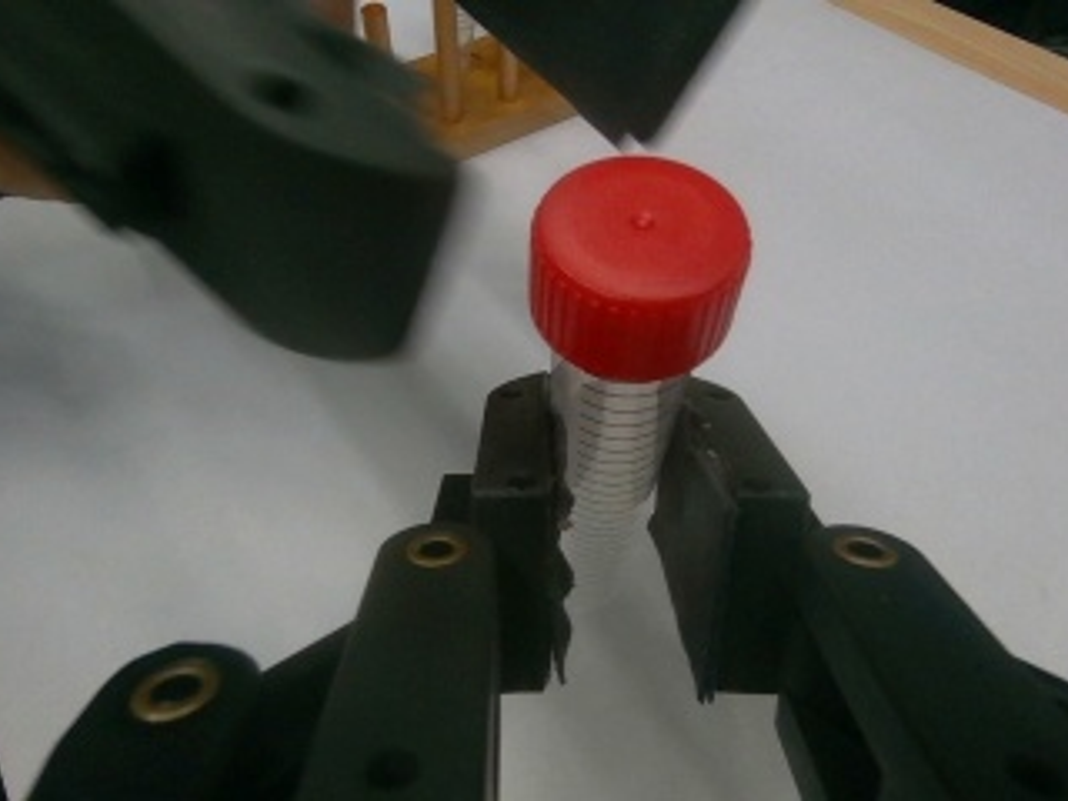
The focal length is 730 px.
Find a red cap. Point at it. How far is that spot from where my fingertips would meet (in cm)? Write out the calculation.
Where the fingertips would meet: pixel (593, 442), depth ~ 11.2 cm
Red cap: pixel (642, 245), depth ~ 5.6 cm
Forward = object depth - fingertip depth = 5.6 - 11.2 = -5.6 cm
Right of the fingertips ~ -0.1 cm
Down from the fingertips ~ -1.8 cm
Distance = sqrt(forward**2 + right**2 + down**2) = sqrt((-5.6)**2 + (-0.1)**2 + (-1.8)**2) = 5.9 cm
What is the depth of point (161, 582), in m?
0.211
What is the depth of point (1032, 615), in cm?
20.7
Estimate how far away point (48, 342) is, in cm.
26.6
